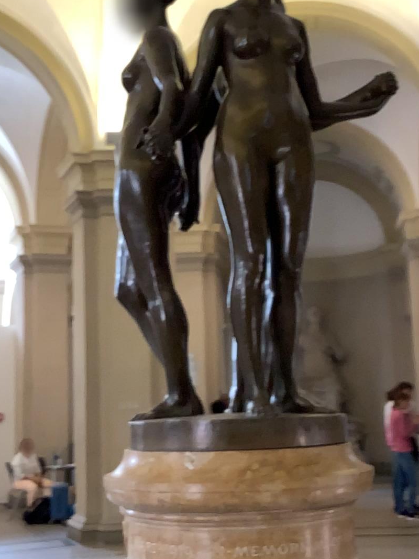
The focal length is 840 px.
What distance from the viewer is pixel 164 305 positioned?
1.69 metres

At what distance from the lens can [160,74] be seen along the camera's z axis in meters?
1.73

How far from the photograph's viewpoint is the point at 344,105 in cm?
186

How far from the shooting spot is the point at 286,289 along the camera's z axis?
164 cm

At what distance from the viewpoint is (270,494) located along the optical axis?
4.76 feet

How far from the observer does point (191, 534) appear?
1491 millimetres

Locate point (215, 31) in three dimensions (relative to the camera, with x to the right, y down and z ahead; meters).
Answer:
(0.01, -0.49, 1.69)

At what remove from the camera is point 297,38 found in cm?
171

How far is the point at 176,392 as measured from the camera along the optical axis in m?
1.68

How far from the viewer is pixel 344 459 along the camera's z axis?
1.56 meters

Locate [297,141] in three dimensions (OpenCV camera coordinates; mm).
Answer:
(171, -267, 1629)

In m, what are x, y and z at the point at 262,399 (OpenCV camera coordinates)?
(0.10, 0.23, 1.64)
